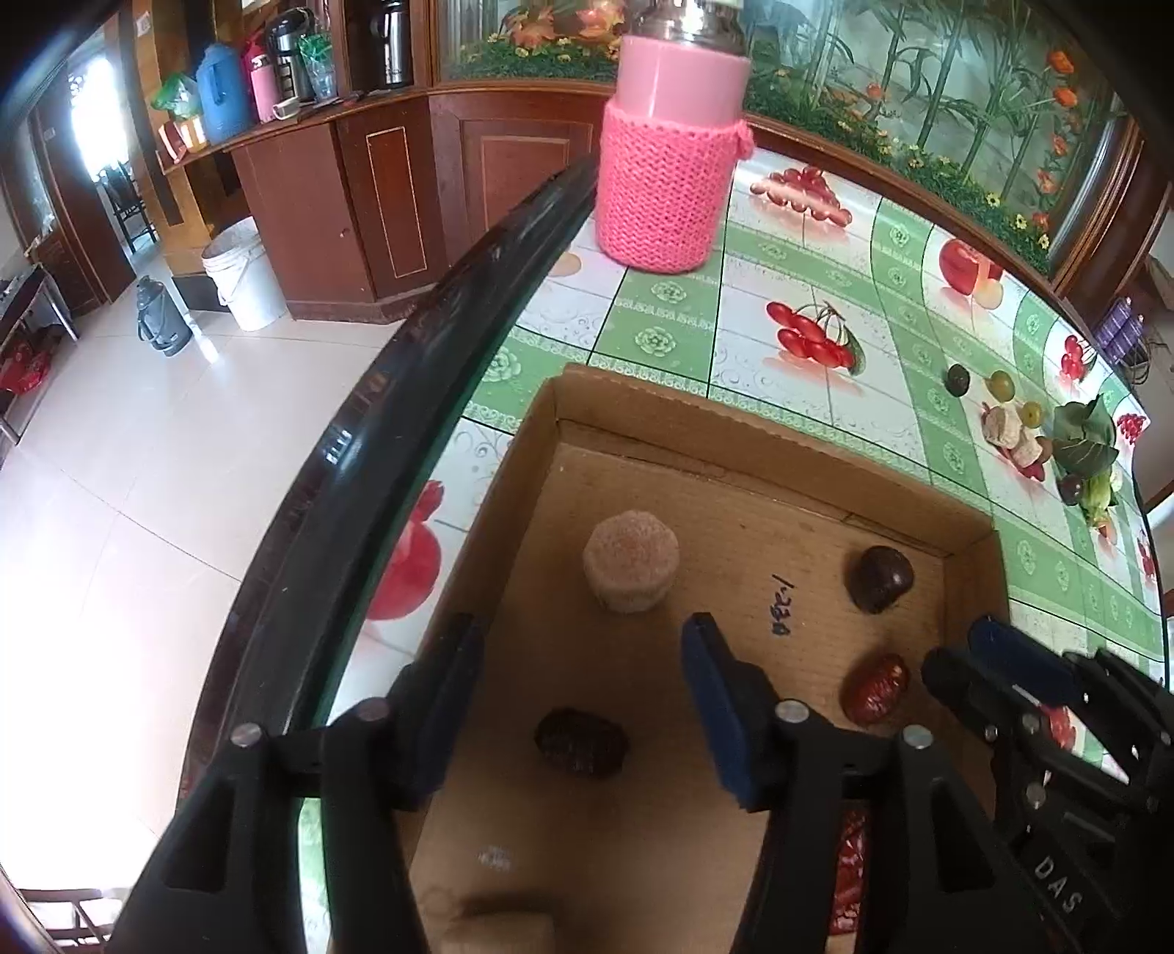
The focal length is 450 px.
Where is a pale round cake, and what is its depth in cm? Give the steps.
Pixel: (632, 562)
Opposite edges: (586, 579), (679, 545)
Size in the image = sqrt((679 - 586)^2 + (579 - 545)^2) = 99 px
Actual size ≈ 3.0 cm
Depth = focal length * actual size / size in the image = 450 * 3.0 / 99 = 13.6 cm
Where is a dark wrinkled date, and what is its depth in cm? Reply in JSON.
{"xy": [582, 742], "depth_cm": 11.3}
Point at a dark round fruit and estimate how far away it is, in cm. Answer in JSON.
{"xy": [879, 578], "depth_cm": 14.3}
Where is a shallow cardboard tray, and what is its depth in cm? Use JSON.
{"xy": [734, 441], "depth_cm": 15.1}
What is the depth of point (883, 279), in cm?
28.4
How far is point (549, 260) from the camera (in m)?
0.24
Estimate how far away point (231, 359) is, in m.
1.17
